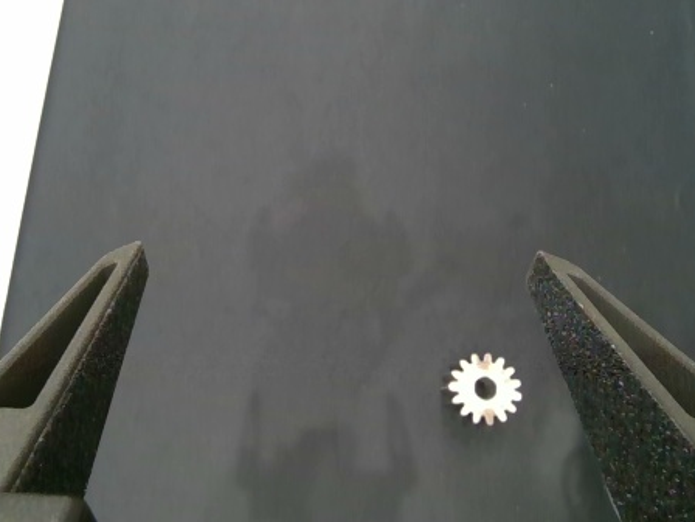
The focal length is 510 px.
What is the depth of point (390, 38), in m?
0.48
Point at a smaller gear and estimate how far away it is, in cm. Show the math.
Location: (484, 386)
Opposite edges: (460, 360), (507, 414)
Apparent size = sqrt((507 - 460)**2 + (414 - 360)**2) = 72 px
Actual size ~ 5.3 cm
Distance from the camera = focal length * actual size / apparent size = 510 * 5.3 / 72 = 37.5 cm
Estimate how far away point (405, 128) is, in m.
0.46
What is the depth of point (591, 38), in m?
0.47
